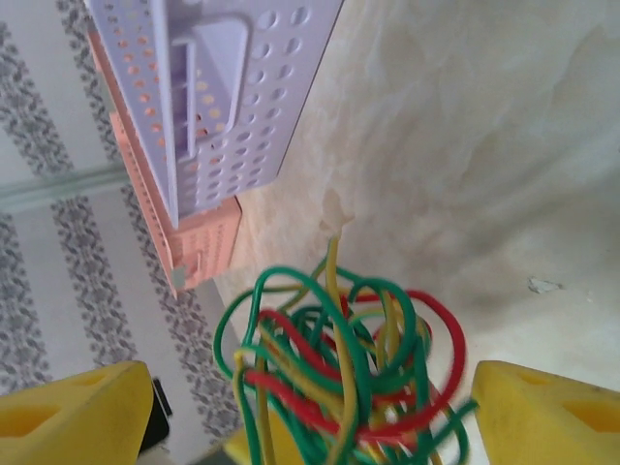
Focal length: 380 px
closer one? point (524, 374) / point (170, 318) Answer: point (524, 374)
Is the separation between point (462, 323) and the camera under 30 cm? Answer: yes
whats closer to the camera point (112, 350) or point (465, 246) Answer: point (465, 246)
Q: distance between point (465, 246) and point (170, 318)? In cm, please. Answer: around 69.1 cm
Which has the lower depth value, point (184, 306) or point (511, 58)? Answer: point (511, 58)
